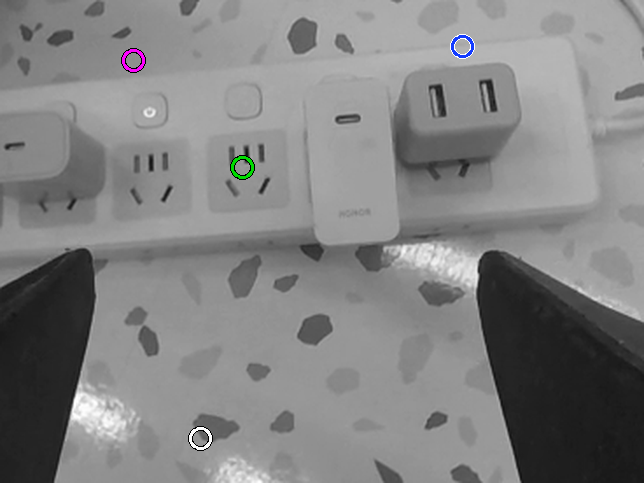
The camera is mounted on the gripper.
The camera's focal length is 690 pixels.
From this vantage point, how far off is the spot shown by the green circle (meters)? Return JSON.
{"value_m": 0.290}

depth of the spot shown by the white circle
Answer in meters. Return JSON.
{"value_m": 0.304}

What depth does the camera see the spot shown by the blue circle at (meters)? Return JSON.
{"value_m": 0.295}

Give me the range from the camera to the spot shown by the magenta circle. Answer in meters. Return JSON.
{"value_m": 0.332}

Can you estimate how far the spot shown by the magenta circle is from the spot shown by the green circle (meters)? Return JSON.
{"value_m": 0.093}

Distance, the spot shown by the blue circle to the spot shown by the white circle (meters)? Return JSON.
{"value_m": 0.204}

